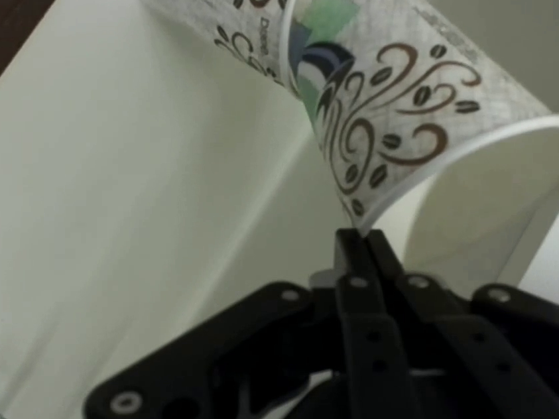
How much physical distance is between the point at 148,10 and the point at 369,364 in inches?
10.11

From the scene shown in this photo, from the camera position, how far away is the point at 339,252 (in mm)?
153

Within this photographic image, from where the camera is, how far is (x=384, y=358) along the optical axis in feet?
0.299

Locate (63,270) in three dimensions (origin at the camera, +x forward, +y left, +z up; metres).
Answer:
(0.319, 0.143, -0.040)

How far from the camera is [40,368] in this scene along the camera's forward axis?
1.132ft

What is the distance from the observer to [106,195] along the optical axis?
1.051 ft

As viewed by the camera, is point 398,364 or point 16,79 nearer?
point 398,364

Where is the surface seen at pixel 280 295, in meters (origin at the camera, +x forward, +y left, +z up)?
(0.119, 0.000, -0.021)

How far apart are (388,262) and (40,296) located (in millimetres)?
256

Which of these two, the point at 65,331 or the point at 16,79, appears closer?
the point at 16,79

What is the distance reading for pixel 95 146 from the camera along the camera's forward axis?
294mm

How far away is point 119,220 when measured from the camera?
0.343 metres

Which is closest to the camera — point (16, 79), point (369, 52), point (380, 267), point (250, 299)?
point (250, 299)

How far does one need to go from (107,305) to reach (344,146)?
27.6 cm

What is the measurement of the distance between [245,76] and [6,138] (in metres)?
0.196

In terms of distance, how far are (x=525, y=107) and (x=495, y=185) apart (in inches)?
2.10

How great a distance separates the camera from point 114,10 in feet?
0.862

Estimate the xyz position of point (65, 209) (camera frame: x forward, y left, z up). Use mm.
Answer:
(296, 132, 0)

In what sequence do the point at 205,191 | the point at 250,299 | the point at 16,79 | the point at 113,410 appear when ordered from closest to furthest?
the point at 113,410 → the point at 250,299 → the point at 16,79 → the point at 205,191

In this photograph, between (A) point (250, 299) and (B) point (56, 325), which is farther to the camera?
(B) point (56, 325)

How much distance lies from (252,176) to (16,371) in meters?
0.259

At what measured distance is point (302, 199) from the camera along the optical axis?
496 mm

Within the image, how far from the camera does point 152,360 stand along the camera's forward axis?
95mm
